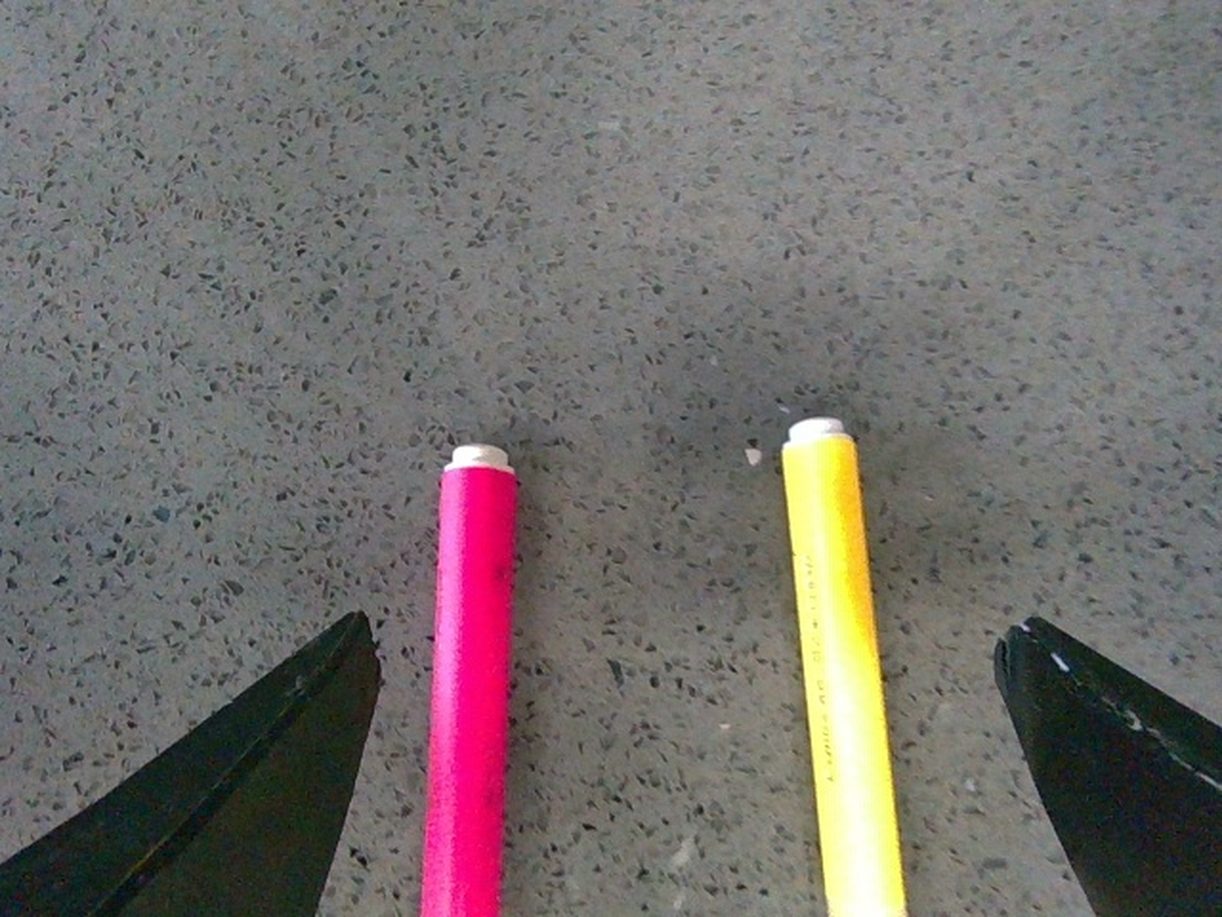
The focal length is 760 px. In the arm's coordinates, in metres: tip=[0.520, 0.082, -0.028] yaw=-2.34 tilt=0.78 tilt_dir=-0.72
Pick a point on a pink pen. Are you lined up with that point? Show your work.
Pink pen: pixel (468, 734)
Where the gripper would land if lowered vertically: (658, 649)
Gap right in the image ~ -0.036 m
Gap up in the image ~ -0.016 m
Image right, in the arm's axes = (cos(yaw), sin(yaw)) = (cos(-2.34), sin(-2.34)) = (-0.696, -0.718)
Image up, in the arm's axes = (-sin(yaw), cos(yaw)) = (0.718, -0.696)
Move = gap right * image right + gap up * image up = -0.036 * (-0.696, -0.718) + (-0.016) * (0.718, -0.696) = (0.014, 0.037) m
New position = tip + move = (0.520, 0.082) + (0.014, 0.037) = (0.534, 0.119) m
Length of the move = sqrt(0.014**2 + 0.037**2) = 0.040 m
Lined up (within 0.02 m)? 0.040 >= 0.02, so no
